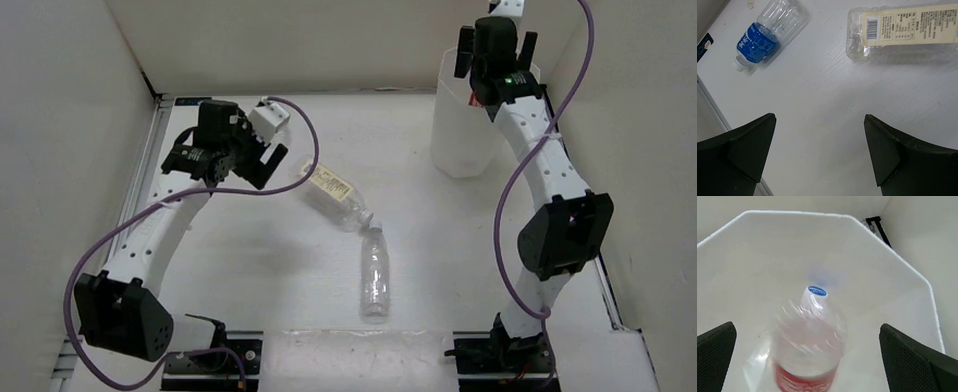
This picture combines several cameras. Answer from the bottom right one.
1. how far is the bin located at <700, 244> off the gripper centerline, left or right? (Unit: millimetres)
left by 79 millimeters
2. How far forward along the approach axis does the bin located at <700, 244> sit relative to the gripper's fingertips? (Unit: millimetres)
61 millimeters
